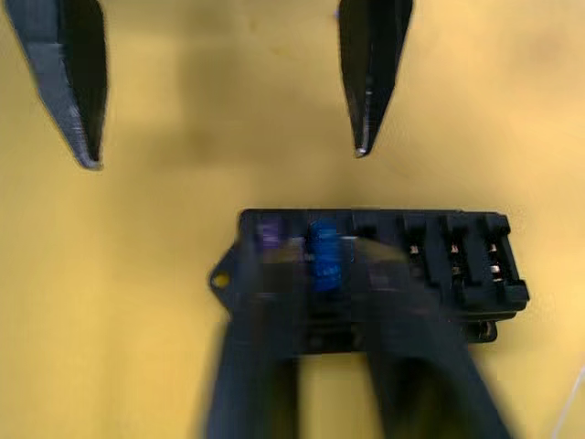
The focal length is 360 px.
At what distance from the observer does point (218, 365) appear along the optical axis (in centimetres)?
6.0

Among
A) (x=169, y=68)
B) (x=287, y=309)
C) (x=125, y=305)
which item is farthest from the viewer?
(x=169, y=68)

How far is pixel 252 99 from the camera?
0.161 m

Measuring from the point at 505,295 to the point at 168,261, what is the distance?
0.118 m

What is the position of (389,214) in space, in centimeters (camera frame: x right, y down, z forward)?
(3.5, -0.1, 13.2)

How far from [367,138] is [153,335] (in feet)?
0.303

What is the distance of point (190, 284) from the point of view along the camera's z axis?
12.5cm

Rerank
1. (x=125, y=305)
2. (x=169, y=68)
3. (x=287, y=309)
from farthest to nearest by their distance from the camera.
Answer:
1. (x=169, y=68)
2. (x=125, y=305)
3. (x=287, y=309)

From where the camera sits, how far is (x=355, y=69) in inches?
4.15

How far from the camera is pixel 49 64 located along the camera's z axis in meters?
0.081

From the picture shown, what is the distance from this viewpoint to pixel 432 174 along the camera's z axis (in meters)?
0.162

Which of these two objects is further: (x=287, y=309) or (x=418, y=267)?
(x=418, y=267)

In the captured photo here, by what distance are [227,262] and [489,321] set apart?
9.8 cm

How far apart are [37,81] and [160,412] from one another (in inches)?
3.87

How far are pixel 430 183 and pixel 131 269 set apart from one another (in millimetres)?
127

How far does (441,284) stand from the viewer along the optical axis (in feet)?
0.402

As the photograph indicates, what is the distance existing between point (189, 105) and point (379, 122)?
9.0 centimetres

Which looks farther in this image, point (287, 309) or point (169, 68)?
point (169, 68)

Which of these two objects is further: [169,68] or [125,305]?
[169,68]

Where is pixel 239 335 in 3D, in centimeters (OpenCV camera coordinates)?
(-0.9, 2.1, 6.3)

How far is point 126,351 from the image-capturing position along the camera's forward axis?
11.5 cm

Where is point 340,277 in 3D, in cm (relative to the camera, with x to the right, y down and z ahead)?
(1.3, 1.7, 10.0)

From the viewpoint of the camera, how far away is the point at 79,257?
0.122 m
